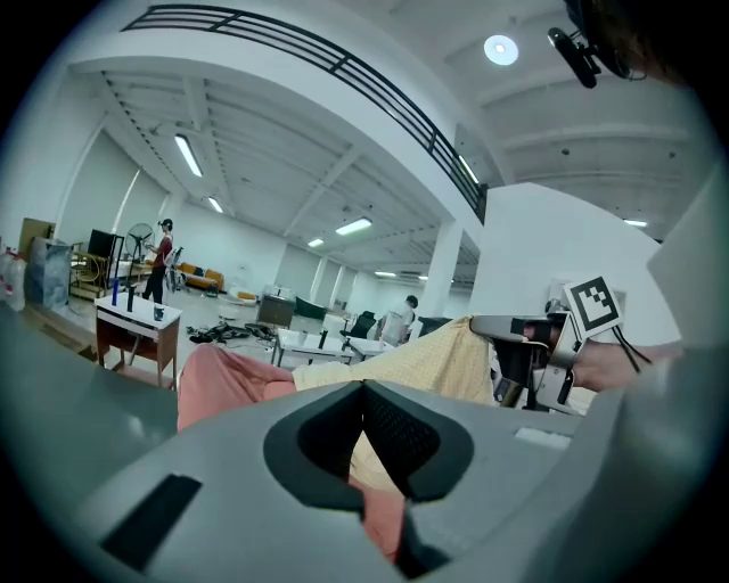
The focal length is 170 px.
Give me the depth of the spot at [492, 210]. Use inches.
Around 96.6 inches.

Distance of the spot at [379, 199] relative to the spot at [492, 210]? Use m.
Around 2.022 metres.

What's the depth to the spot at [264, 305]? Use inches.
Around 136.6 inches.

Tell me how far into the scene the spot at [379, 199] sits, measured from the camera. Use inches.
Around 100.2 inches.

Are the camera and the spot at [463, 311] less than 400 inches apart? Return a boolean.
True

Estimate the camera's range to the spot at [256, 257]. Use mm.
Around 4857 millimetres.

